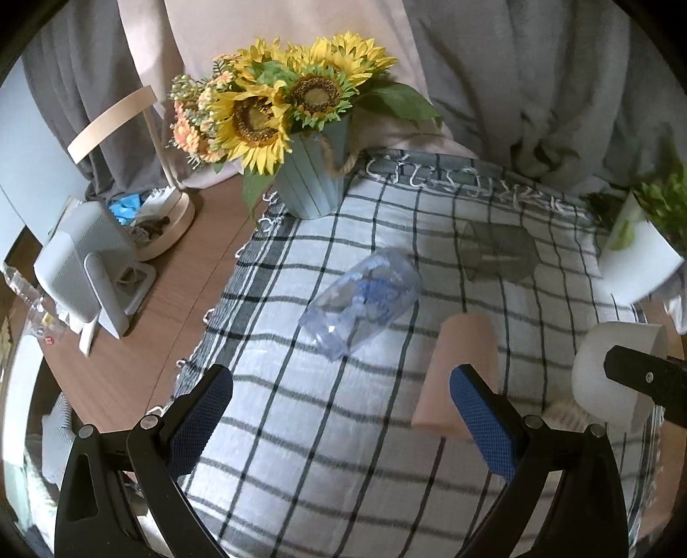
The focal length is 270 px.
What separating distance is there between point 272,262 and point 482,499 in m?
0.387

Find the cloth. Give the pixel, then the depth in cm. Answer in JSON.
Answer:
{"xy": [301, 450], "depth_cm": 21.7}

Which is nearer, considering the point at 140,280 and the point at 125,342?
the point at 125,342

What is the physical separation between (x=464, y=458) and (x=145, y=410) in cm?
38.7

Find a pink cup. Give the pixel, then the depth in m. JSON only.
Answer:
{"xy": [464, 339], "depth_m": 0.209}

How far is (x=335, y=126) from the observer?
10.91 inches

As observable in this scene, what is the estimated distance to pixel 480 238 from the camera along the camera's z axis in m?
0.311

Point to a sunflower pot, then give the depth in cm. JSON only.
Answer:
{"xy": [309, 178], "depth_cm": 33.2}

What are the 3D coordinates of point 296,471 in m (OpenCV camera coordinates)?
(-0.045, 0.185, 0.204)

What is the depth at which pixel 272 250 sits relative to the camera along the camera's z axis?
1.222 feet

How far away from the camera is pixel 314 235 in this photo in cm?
38.2

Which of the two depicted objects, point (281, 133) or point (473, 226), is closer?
point (281, 133)

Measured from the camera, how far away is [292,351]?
281mm

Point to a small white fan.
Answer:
(80, 274)

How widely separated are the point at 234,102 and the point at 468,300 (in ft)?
1.094

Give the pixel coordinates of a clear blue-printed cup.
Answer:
[365,300]

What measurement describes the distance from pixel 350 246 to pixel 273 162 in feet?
0.547

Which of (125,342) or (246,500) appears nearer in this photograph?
(246,500)

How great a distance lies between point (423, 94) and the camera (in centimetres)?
36.3

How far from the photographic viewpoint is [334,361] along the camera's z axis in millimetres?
270

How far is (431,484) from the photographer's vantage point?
18.3 centimetres

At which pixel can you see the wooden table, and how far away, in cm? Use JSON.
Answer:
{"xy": [141, 364], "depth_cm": 28.8}

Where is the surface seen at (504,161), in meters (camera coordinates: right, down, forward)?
(0.277, -0.207, 0.366)
